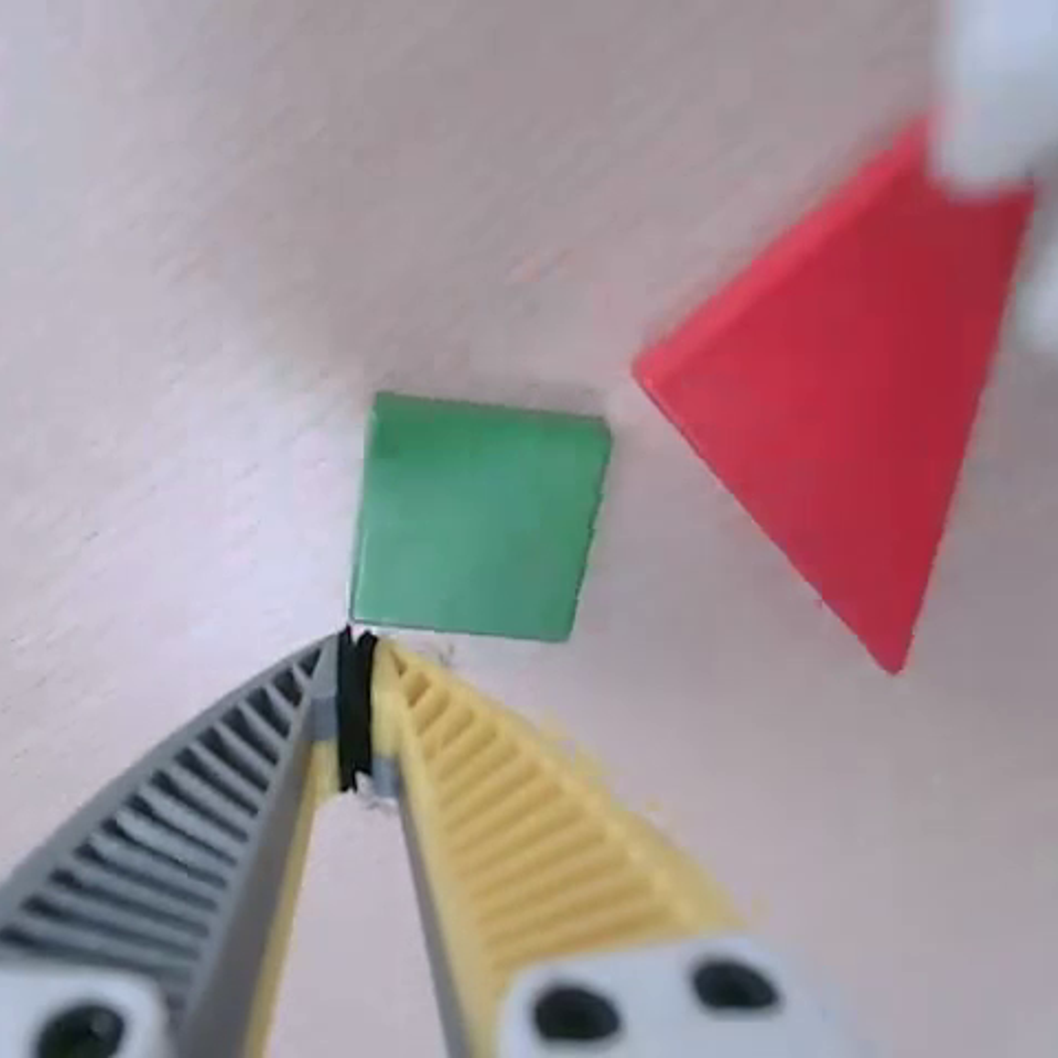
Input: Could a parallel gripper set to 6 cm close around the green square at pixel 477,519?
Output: Yep.
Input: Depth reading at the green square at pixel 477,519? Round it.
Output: Approximately 15 cm.
